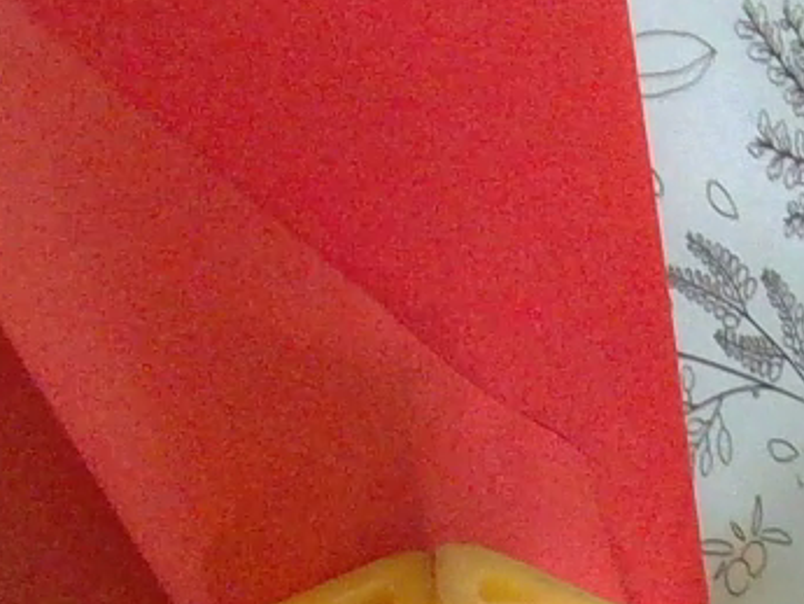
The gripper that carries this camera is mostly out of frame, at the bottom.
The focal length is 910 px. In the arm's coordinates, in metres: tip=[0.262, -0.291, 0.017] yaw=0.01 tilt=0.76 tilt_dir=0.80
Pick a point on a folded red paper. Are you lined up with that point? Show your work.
Folded red paper: at (369, 169)
Going straight down, the gripper lands at: (422, 588)
Error right in the image ≈ -0.007 m
Error up in the image ≈ 0.044 m
Image right, in the arm's axes = (cos(yaw), sin(yaw)) = (cos(0.01), sin(0.01)) = (1.000, 0.010)
Image up, in the arm's axes = (-sin(yaw), cos(yaw)) = (-0.010, 1.000)
Move = error right · image right + error up · image up = -0.007 · (1.000, 0.010) + 0.044 · (-0.010, 1.000) = (-0.007, 0.044) m
Target = tip + move = (0.262, -0.291) + (-0.007, 0.044) = (0.255, -0.247) m
Distance to move = √((-0.007)² + 0.044²) = 0.045 m
Lined up (within 0.02 m)? 0.045 ≥ 0.02, so no
